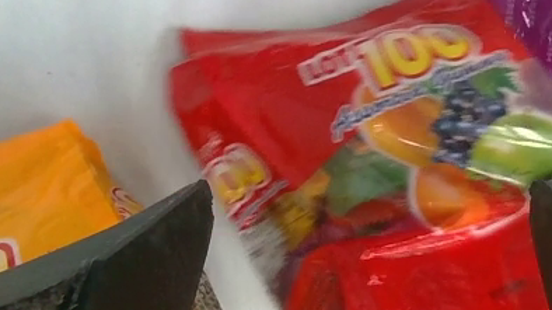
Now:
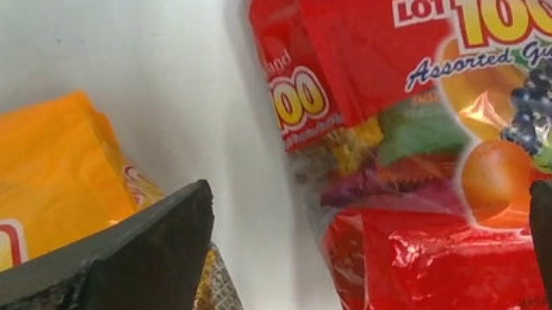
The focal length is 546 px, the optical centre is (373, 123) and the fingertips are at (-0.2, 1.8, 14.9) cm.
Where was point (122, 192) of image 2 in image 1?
[110, 211]
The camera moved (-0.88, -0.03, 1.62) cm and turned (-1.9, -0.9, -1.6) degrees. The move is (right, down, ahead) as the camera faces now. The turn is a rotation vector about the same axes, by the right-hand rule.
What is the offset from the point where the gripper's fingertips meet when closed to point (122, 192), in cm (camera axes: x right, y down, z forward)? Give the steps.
Same point in image 1: (110, 211)
Lens distortion: small
With the camera's turn undone = (110, 211) rotated by (1.9, 0.9, 1.6) degrees = (120, 185)
Parallax in y = 185 − 192 = -7 px, too small to triangulate
Estimated depth ≈ 15.2 cm
Right of the camera = (x − centre x) × depth ÷ focal length = (122 − 373) × 15.2 ÷ 546 = -7.0 cm
Down from the camera = (y − centre y) × depth ÷ focal length = (192 − 123) × 15.2 ÷ 546 = 1.9 cm
From the fingertips = (right, down, depth) − fingertips = (-7.0, 1.9, 15.2) − (-0.2, 1.8, 14.9) = (-6.8, 0.1, 0.3) cm
Between the fingers? no
